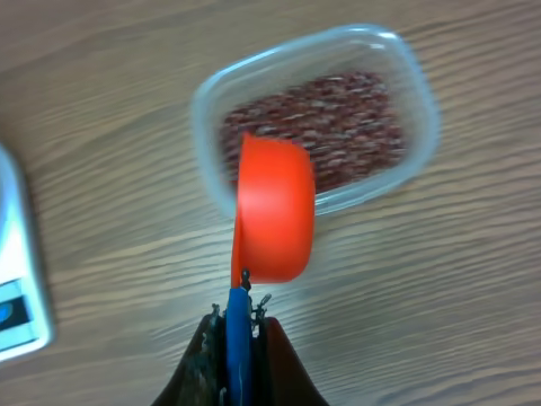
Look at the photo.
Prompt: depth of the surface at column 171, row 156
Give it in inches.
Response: 13.0

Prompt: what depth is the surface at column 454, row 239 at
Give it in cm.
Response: 29.9

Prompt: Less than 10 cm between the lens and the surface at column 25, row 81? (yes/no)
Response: no

